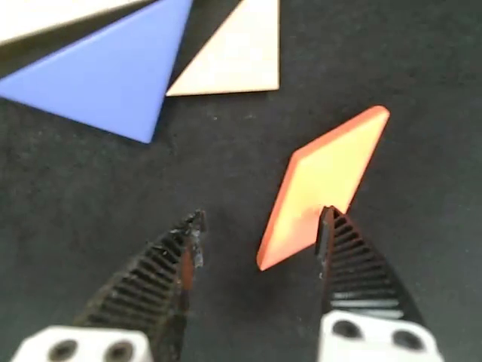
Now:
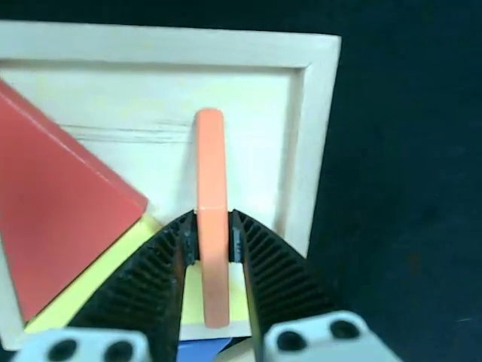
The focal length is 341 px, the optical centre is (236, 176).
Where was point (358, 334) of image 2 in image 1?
on the gripper
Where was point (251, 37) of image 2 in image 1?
out of view
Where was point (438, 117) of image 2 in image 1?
out of view
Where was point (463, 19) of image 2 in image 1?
out of view
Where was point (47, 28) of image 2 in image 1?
out of view
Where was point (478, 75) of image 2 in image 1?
out of view
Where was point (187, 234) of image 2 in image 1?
on the gripper
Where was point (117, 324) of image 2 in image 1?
on the gripper
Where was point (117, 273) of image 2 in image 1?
on the gripper
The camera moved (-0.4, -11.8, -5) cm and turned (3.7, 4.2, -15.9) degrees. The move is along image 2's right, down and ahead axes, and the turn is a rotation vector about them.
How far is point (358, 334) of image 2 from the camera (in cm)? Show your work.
Match in image 1: it moves with the camera, so can't triangulate
Estimated depth ≈ 7.5 cm
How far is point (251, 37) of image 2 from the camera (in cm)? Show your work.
Match in image 1: out of view, so can't triangulate
Estimated depth ≈ 11.3 cm
